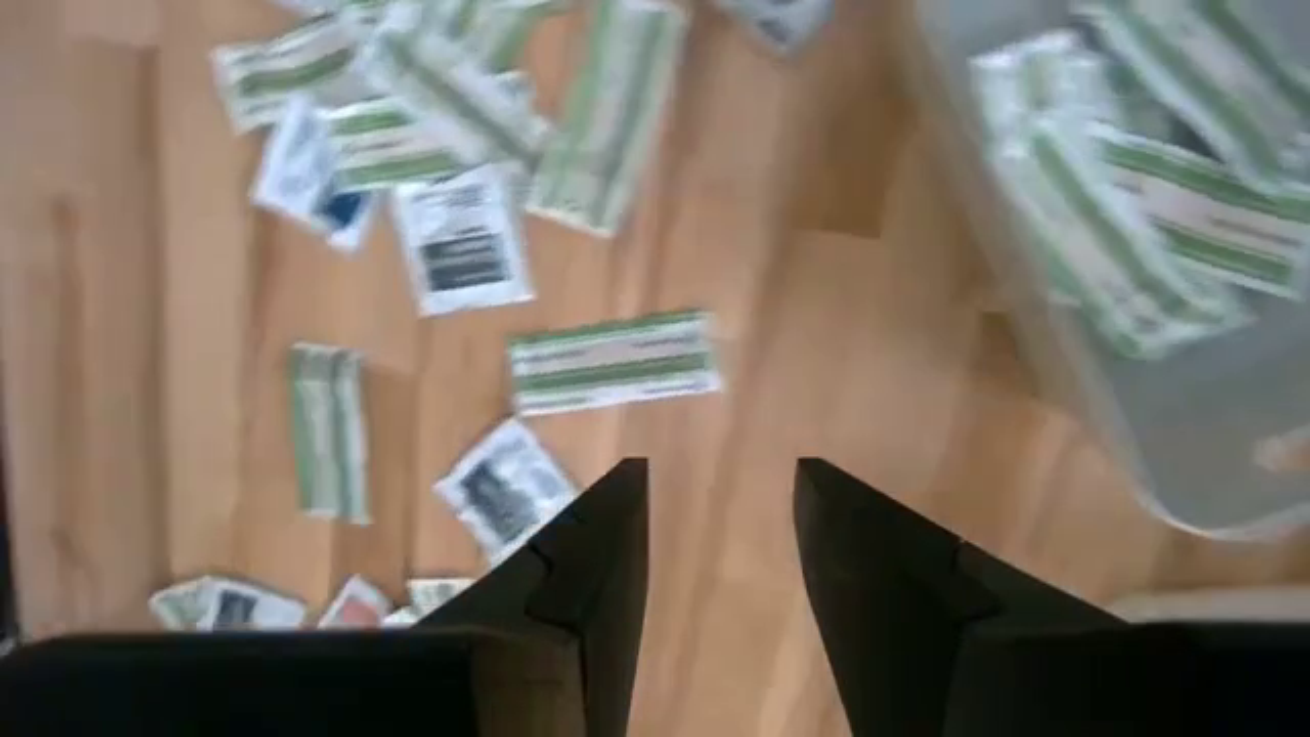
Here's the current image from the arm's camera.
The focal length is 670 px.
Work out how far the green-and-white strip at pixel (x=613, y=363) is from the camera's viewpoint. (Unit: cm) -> About 28.0 cm from the camera.
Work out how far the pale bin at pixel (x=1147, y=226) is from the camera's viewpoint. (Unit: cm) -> About 22.1 cm from the camera.
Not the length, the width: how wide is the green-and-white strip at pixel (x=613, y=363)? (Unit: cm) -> 3.6 cm
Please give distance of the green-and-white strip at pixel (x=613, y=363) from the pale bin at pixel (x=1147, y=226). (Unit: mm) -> Best guess: 198 mm.
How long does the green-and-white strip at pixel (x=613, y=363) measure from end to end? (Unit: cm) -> That's around 8.8 cm.
